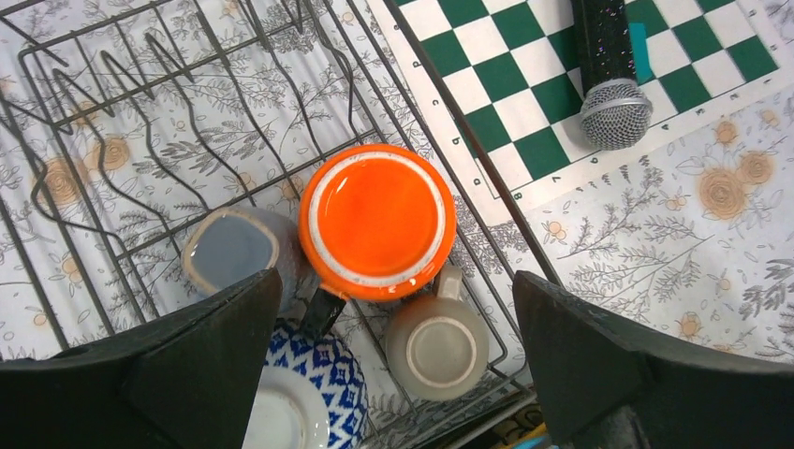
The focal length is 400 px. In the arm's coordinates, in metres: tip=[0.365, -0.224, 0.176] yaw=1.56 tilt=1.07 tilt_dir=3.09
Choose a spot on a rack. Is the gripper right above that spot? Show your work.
Rack: at (117, 72)
Spot straight below the gripper: (385, 286)
Error right in the image ≈ -0.213 m
Error up in the image ≈ 0.174 m
Image right, in the arm's axes = (cos(yaw), sin(yaw)) = (cos(1.56), sin(1.56)) = (0.011, 1.000)
Image up, in the arm's axes = (-sin(yaw), cos(yaw)) = (-1.000, 0.011)
Move = error right × image right + error up × image up = -0.213 × (0.011, 1.000) + 0.174 × (-1.000, 0.011) = (-0.176, -0.211) m
Target = tip + move = (0.365, -0.224) + (-0.176, -0.211) = (0.189, -0.435) m
Length of the move = √((-0.176)² + (-0.211)²) = 0.275 m
Lined up (within 0.02 m)? 0.275 ≥ 0.02, so no
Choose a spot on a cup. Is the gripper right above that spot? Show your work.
Cup: at (436, 334)
Spot straight below the gripper: (385, 286)
Error right in the image ≈ 0.030 m
Error up in the image ≈ -0.025 m
Image right, in the arm's axes = (cos(yaw), sin(yaw)) = (cos(1.56), sin(1.56)) = (0.011, 1.000)
Image up, in the arm's axes = (-sin(yaw), cos(yaw)) = (-1.000, 0.011)
Move = error right × image right + error up × image up = 0.030 × (0.011, 1.000) + (-0.025) × (-1.000, 0.011) = (0.025, 0.030) m
Target = tip + move = (0.365, -0.224) + (0.025, 0.030) = (0.390, -0.194) m
Length of the move = √(0.025² + 0.030²) = 0.039 m
Lined up (within 0.02 m)? 0.039 ≥ 0.02, so no
